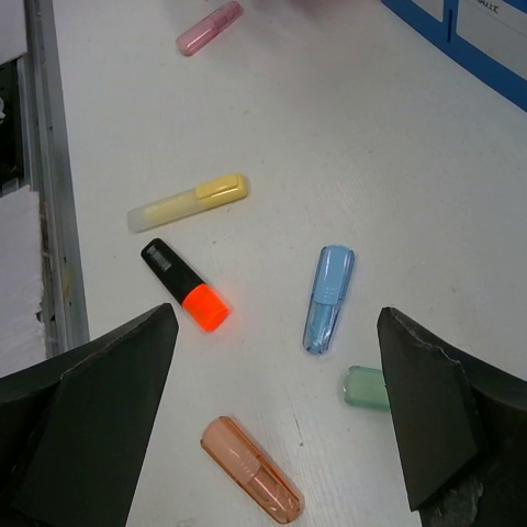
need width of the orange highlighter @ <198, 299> approx. 2.7 cm
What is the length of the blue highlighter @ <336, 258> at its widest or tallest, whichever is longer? approx. 8.5 cm
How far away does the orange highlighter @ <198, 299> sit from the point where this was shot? approx. 34.8 cm
